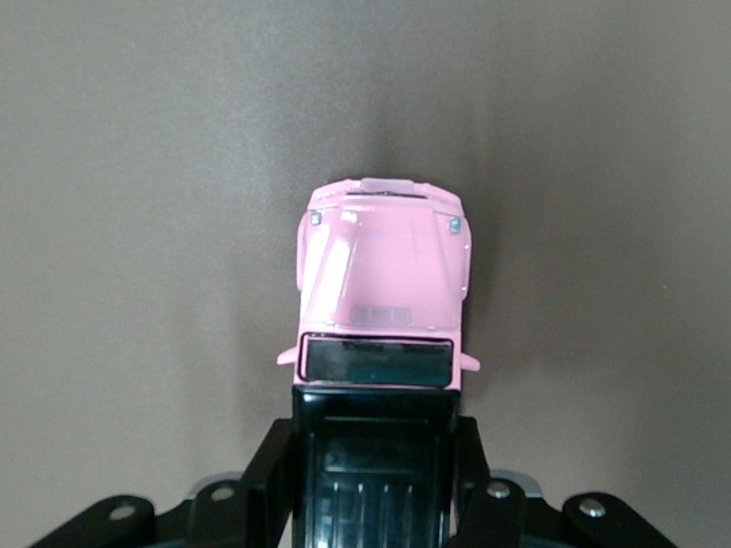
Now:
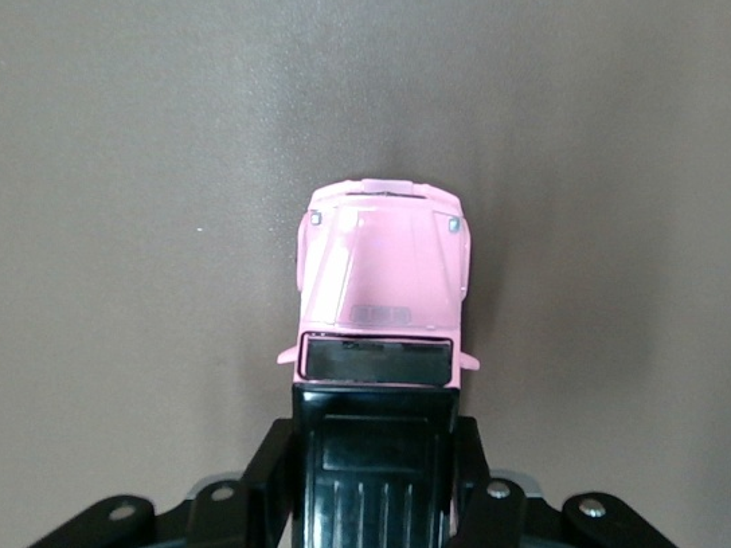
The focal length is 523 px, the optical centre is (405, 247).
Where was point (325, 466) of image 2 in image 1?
moved
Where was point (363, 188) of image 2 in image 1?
moved
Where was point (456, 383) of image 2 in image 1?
moved
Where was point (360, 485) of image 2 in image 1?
moved
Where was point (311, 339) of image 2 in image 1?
moved
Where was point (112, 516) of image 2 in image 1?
on the gripper
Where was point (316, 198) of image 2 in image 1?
moved
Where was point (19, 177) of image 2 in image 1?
out of view
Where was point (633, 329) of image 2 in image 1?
out of view
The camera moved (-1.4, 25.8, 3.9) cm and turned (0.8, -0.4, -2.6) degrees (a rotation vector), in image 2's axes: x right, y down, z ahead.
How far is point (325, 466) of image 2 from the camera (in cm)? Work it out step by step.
Same point in image 1: it moved, so can't triangulate
Estimated depth ~ 12.9 cm
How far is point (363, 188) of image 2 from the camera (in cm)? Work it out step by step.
Same point in image 1: it moved, so can't triangulate
Estimated depth ~ 14.3 cm
